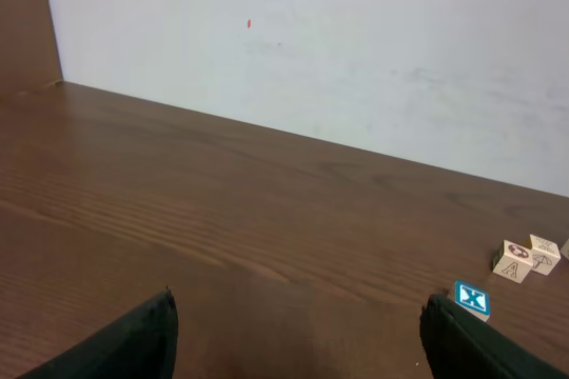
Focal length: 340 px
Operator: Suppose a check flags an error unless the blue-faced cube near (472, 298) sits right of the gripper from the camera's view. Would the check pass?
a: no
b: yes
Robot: b
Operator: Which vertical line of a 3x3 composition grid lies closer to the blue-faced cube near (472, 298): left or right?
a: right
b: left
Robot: a
